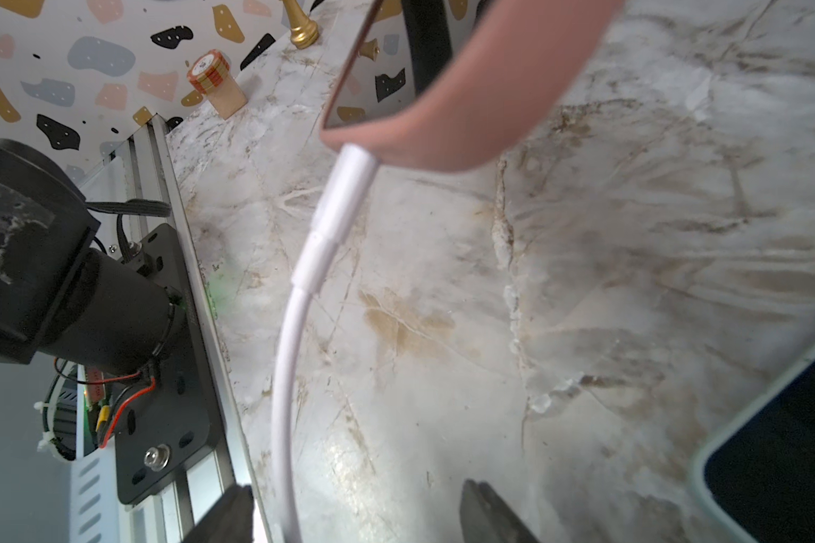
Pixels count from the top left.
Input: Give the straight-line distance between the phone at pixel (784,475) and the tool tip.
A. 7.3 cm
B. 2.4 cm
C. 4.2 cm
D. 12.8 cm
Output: D.
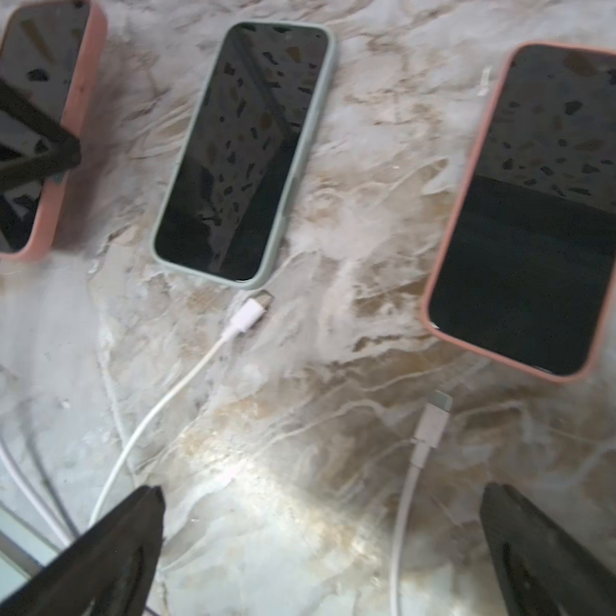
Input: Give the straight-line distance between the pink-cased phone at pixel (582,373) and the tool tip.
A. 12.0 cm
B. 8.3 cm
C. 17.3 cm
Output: A.
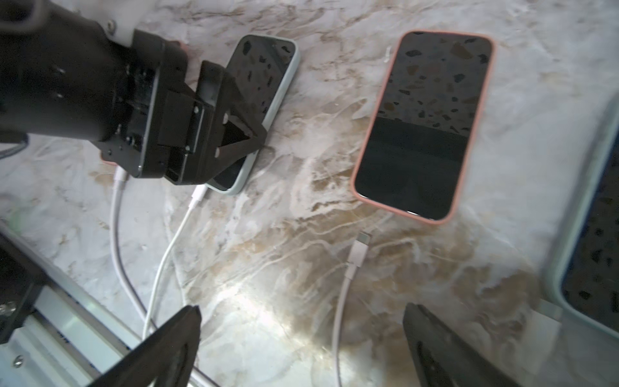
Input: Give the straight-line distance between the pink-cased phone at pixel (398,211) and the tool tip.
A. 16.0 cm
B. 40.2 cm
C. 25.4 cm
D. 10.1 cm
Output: D.
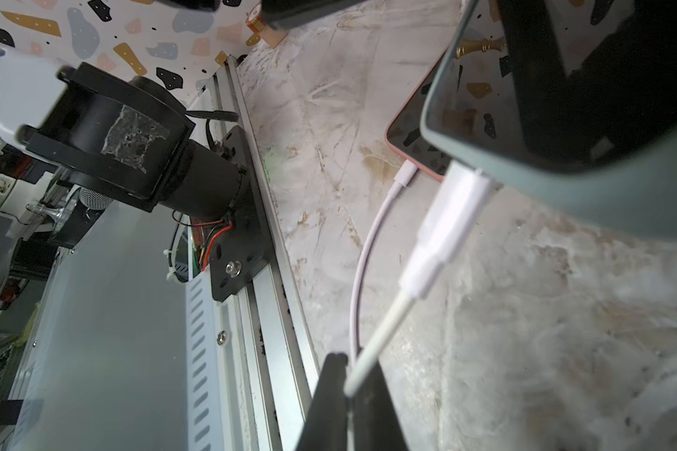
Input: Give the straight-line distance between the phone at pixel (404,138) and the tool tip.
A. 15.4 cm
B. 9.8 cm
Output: A.
